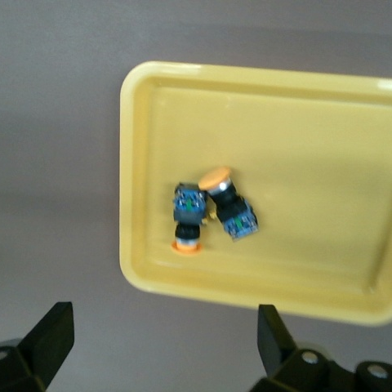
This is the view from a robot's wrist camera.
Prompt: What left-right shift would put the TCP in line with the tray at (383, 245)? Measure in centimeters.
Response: 23.5 right

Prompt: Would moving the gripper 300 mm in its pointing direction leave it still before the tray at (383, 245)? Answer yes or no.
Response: No.

